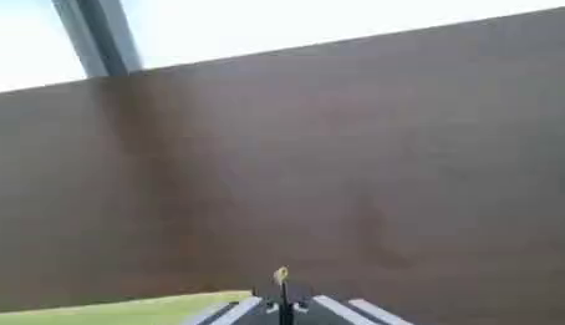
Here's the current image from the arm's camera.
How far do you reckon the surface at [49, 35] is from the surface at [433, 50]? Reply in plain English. A straight line from the surface at [49, 35] to the surface at [433, 50] would be 60 cm long.
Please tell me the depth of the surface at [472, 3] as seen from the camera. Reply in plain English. In this image, the depth of the surface at [472, 3] is roughly 68 cm.
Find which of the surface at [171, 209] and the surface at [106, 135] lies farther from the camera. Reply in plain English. Measured from the camera, the farther of the surface at [171, 209] and the surface at [106, 135] is the surface at [106, 135].
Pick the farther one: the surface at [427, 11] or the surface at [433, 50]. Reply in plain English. Looking at the surface at [427, 11] and the surface at [433, 50], the one further back is the surface at [427, 11].
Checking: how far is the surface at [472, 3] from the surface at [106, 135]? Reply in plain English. The surface at [106, 135] lies at a distance from the surface at [472, 3] of about 60 cm.
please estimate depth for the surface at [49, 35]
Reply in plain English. The camera sees the surface at [49, 35] at a depth of 67 cm.
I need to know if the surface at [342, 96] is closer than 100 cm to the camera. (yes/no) Yes
